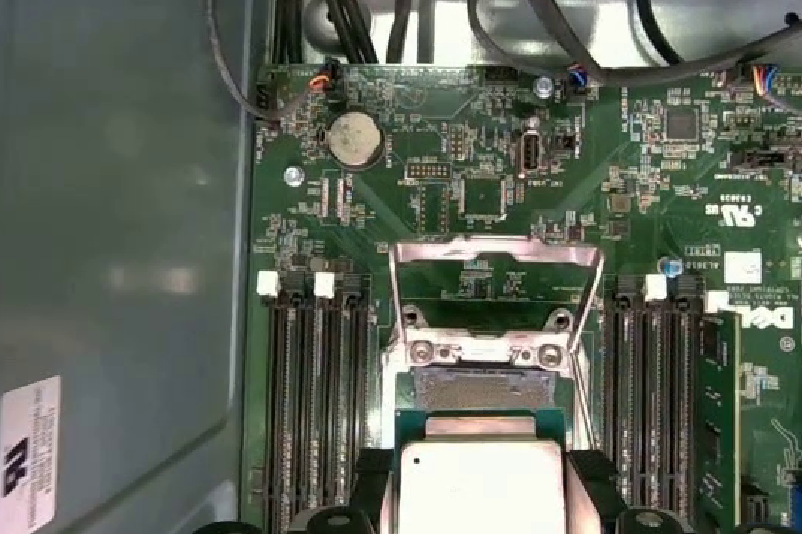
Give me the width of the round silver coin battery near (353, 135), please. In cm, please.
about 2.2 cm
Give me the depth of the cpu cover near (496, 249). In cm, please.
about 21.7 cm
